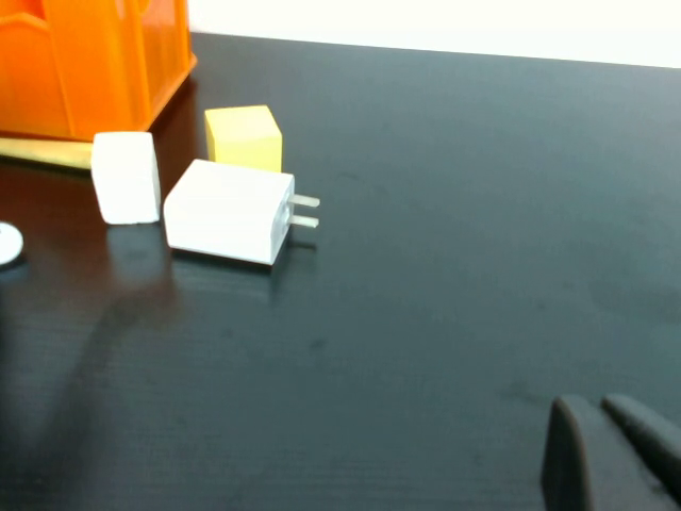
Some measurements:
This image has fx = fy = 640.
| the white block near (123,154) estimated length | 5.0 centimeters |
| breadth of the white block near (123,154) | 3.3 centimeters |
